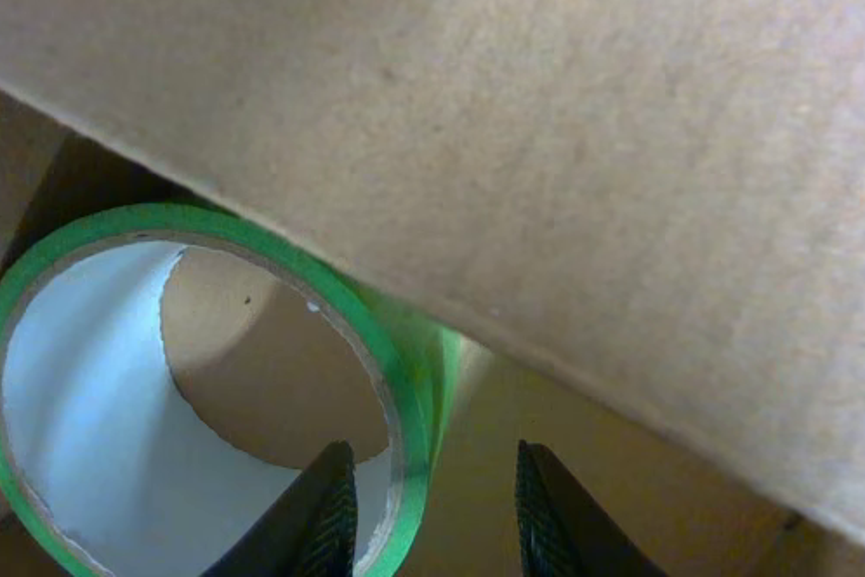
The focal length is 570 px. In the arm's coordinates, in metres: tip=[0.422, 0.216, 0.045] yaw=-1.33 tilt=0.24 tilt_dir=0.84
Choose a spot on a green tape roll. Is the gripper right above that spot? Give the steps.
Green tape roll: at (44, 428)
Spot straight below the gripper: (466, 352)
Error right in the picture ≈ -0.087 m
Error up in the picture ≈ -0.007 m
Picture right, in the arm's axes = (cos(yaw), sin(yaw)) = (cos(-1.33), sin(-1.33)) = (0.238, -0.971)
Picture up, in the arm's axes = (-sin(yaw), cos(yaw)) = (0.971, 0.238)
Move = error right · picture right + error up · picture up = -0.087 · (0.238, -0.971) + (-0.007) · (0.971, 0.238) = (-0.028, 0.083) m
Target = tip + move = (0.422, 0.216) + (-0.028, 0.083) = (0.394, 0.299) m
Length of the move = √((-0.028)² + 0.083²) = 0.088 m
Lined up (within 0.02 m)? 0.088 ≥ 0.02, so no
